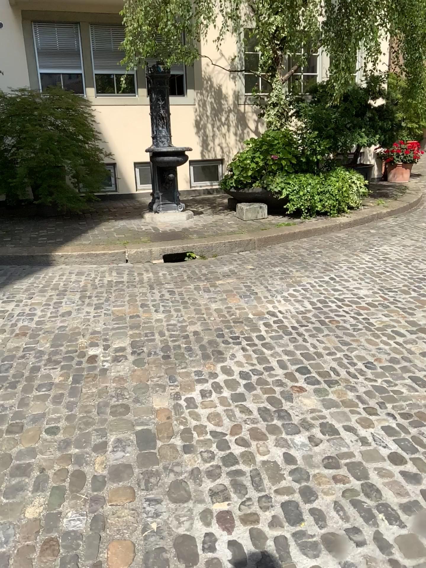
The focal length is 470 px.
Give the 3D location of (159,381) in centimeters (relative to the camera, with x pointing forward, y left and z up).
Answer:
(263, 30, -55)

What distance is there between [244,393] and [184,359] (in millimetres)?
531

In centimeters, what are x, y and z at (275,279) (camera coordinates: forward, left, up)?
(455, -59, 3)

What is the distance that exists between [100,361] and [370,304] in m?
2.17

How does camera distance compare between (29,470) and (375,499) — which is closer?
(375,499)

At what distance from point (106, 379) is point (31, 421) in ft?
1.61

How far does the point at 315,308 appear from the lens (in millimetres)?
3693

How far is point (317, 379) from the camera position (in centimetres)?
261

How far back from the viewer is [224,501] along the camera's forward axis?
69.2 inches

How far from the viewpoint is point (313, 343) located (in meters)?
3.04

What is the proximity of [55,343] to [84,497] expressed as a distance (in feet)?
4.96

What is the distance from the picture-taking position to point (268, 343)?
10.1 feet

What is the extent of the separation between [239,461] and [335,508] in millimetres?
421

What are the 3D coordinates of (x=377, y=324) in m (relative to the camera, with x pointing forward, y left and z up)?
(3.35, -1.16, -0.30)

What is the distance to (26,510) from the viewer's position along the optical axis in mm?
1731

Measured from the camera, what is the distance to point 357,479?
187cm

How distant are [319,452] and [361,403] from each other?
467mm

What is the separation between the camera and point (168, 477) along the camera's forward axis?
1886 millimetres

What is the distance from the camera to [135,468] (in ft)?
6.36
